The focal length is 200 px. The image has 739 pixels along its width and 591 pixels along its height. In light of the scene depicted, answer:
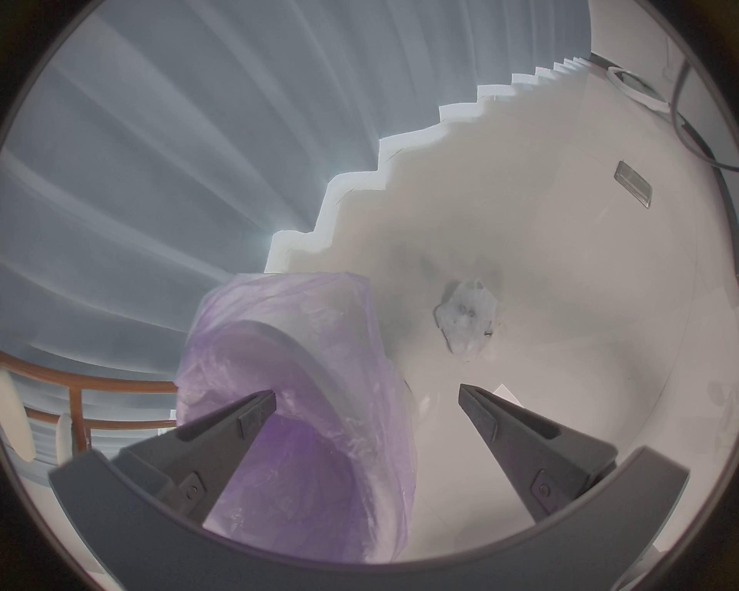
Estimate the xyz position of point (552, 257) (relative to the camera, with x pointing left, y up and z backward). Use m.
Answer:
(-0.308, 0.063, -0.260)

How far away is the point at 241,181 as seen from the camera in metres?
0.29

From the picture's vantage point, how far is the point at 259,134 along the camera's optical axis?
25.9 cm

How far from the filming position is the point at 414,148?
445 mm

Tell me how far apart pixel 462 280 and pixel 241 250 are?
454 mm

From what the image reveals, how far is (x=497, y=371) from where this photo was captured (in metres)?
0.26

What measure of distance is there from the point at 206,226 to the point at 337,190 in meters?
0.33

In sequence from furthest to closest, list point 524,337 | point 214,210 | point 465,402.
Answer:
point 214,210 → point 524,337 → point 465,402

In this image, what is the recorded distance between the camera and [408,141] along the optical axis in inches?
17.59

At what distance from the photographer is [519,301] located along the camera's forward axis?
27.3cm

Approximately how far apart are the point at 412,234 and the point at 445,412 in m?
0.32

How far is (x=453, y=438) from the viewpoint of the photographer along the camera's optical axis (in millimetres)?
243

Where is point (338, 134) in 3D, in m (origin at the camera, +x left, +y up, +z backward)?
(0.064, 0.342, -0.355)

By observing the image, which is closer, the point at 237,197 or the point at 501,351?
the point at 501,351

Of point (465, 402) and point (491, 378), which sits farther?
point (491, 378)

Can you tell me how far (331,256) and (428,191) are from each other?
0.26 metres

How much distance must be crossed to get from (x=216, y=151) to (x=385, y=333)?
1.363ft

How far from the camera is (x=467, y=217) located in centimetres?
34.5

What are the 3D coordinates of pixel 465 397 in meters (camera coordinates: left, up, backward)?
(-0.048, -0.051, -0.088)

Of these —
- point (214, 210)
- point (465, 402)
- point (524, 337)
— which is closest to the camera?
point (465, 402)

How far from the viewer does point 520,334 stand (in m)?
0.26

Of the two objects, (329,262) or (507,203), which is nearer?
(507,203)

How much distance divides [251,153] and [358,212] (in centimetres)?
25.9
